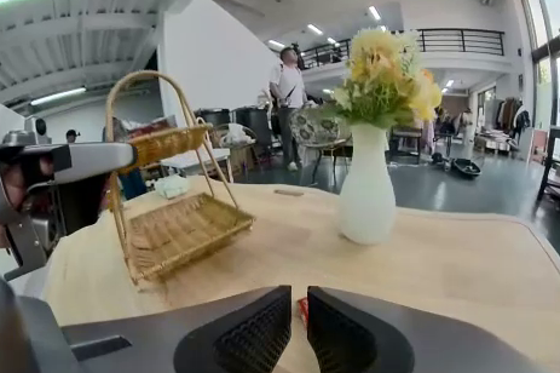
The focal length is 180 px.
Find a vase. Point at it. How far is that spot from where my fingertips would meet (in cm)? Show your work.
Where the fingertips would meet: at (289, 282), depth ≈ 10.7 cm
Vase: at (368, 198), depth ≈ 27.1 cm
Forward = object depth − fingertip depth = 27.1 − 10.7 = 16.4 cm
Right of the fingertips ≈ 11.1 cm
Down from the fingertips ≈ -5.1 cm
Distance = √(forward² + right² + down²) = √(16.4² + 11.1² + (-5.1)²) = 20.4 cm
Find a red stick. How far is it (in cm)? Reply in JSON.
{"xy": [301, 309], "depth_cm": 19.2}
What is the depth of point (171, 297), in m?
0.217
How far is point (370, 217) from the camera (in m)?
0.277
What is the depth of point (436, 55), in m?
3.599
